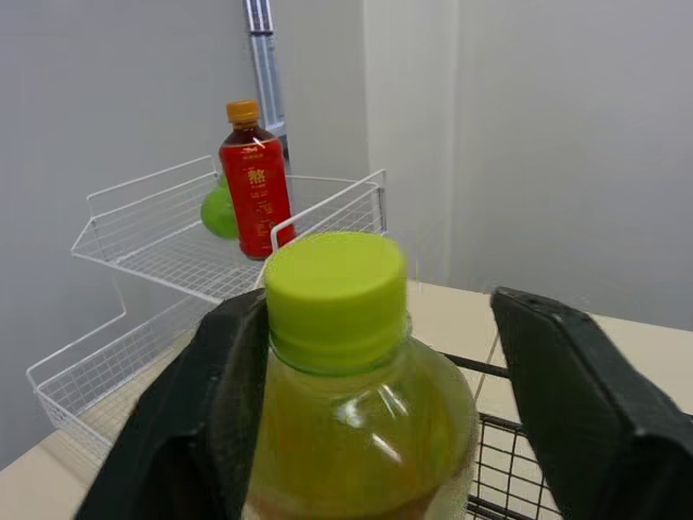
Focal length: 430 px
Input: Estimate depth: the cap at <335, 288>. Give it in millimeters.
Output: Estimated at 79 mm.
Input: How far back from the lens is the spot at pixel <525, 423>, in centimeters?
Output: It's roughly 8.8 cm from the lens.
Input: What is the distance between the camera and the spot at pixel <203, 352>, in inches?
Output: Around 2.8 in.
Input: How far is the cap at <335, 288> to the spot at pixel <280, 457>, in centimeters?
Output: approx 4.3 cm
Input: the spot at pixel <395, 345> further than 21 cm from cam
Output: No.
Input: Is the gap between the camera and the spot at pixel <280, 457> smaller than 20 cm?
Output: Yes.
